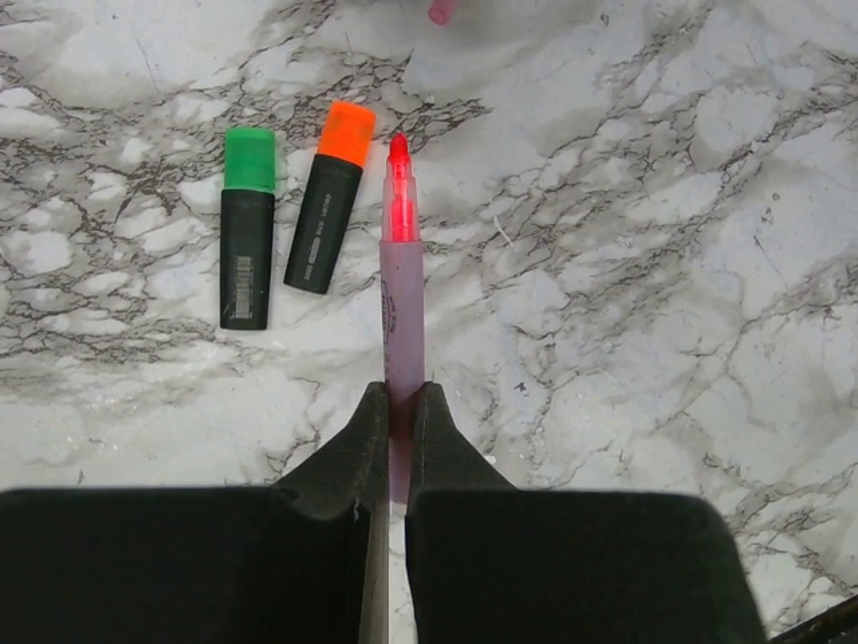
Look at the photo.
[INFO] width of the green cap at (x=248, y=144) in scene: 1.0 inches.
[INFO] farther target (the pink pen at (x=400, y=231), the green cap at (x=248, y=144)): The green cap.
